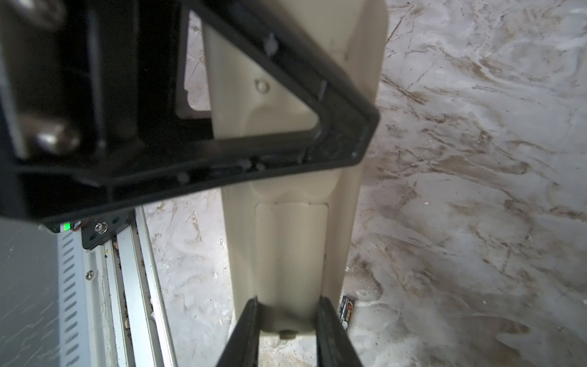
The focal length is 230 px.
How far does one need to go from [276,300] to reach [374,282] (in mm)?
140

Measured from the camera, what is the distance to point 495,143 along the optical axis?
0.699 feet

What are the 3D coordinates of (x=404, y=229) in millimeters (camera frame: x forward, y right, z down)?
(209, 97, 37)

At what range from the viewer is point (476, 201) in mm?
202

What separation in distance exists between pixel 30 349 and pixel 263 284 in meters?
0.367

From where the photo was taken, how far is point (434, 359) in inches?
6.87

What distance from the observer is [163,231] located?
10.75 inches

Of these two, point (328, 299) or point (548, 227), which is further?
point (548, 227)

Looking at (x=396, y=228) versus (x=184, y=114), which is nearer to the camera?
(x=184, y=114)

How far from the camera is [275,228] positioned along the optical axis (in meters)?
0.076

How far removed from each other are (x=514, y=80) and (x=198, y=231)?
35.2 cm

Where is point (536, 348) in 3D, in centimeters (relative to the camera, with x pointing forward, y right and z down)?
(16.4, 16.2, 10.3)

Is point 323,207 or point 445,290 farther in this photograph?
point 445,290

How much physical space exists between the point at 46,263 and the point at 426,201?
46.1 centimetres

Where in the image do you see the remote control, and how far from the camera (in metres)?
(295, 245), 0.079 metres

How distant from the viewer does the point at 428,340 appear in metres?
0.179

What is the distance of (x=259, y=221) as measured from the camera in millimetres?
75

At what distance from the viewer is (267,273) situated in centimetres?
8.4
